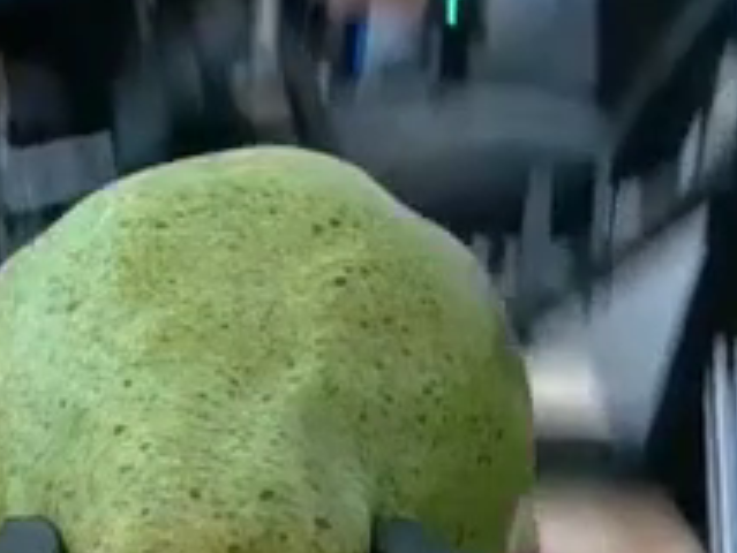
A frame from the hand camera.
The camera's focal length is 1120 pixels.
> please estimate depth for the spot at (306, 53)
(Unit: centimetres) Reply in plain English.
Looks like 41 cm.
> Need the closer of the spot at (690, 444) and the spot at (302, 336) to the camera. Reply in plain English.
The spot at (302, 336) is closer.
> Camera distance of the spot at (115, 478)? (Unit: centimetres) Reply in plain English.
About 10 cm from the camera.
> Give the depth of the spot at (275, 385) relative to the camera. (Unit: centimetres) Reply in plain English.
The spot at (275, 385) sits about 11 cm away.
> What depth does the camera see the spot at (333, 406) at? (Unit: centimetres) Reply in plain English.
It's about 12 cm away.
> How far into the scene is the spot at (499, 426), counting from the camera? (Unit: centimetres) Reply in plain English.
It's 13 cm away.
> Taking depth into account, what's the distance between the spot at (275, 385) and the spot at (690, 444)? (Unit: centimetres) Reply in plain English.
Best guess: 71 cm.
